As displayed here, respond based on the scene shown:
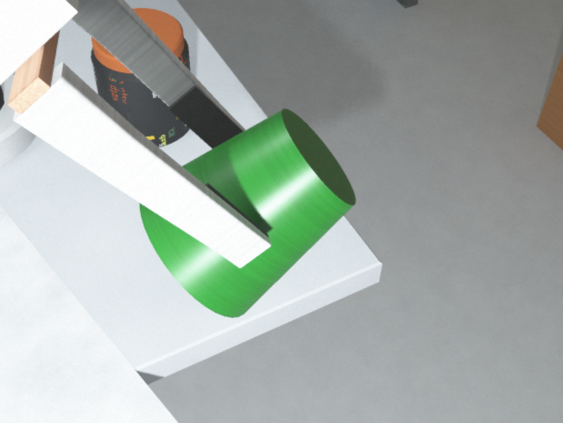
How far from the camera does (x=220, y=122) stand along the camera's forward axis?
39.5 cm

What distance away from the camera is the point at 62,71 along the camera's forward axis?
0.261m

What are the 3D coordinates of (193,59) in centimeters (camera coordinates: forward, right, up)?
(83.3, -9.5, 16.3)

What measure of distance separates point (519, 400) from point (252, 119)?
108.2cm

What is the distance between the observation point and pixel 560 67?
198.2 cm

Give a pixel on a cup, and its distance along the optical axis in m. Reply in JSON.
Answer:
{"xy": [270, 195], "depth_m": 0.344}

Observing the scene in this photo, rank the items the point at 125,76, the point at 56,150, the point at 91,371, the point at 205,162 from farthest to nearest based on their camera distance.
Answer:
1. the point at 56,150
2. the point at 125,76
3. the point at 91,371
4. the point at 205,162

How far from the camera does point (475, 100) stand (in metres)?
2.217

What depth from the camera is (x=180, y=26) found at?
69.4 centimetres

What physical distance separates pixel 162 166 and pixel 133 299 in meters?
0.354

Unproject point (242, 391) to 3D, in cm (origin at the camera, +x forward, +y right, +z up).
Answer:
(159.2, -8.0, -36.9)

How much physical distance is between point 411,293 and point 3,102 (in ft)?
3.985

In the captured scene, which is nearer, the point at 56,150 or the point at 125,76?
the point at 125,76

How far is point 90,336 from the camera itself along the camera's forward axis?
0.601 m

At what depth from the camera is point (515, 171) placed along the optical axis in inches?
79.99

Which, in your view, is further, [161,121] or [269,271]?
[161,121]

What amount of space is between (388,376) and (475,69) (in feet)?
3.586

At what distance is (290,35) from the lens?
7.886ft
